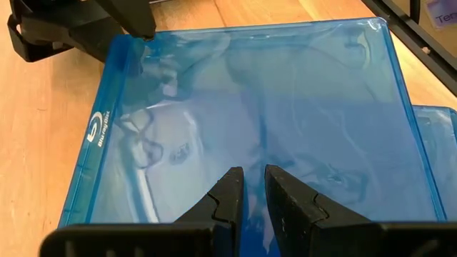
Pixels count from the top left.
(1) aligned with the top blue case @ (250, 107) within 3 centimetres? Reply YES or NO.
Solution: YES
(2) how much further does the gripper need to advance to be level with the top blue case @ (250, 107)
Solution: Approx. 4.8 centimetres.
